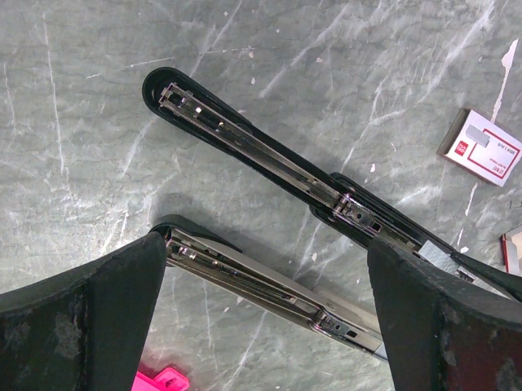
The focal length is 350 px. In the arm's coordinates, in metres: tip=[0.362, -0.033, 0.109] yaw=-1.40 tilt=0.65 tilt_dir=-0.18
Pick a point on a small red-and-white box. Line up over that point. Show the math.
Small red-and-white box: at (478, 146)
Where the gripper would land: (233, 182)
Gap right in the picture ≈ 0.190 m
Gap up in the picture ≈ 0.022 m
Picture right, in the arm's axes = (cos(yaw), sin(yaw)) = (cos(-1.40), sin(-1.40)) = (0.170, -0.985)
Picture up, in the arm's axes = (-sin(yaw), cos(yaw)) = (0.985, 0.170)
Move = gap right * picture right + gap up * picture up = 0.190 * (0.170, -0.985) + 0.022 * (0.985, 0.170) = (0.054, -0.183) m
Target = tip + move = (0.362, -0.033) + (0.054, -0.183) = (0.416, -0.216) m
Length of the move = sqrt(0.054^2 + (-0.183)^2) = 0.191 m
Lined up already (within 0.02 m)? 0.191 >= 0.02, so no
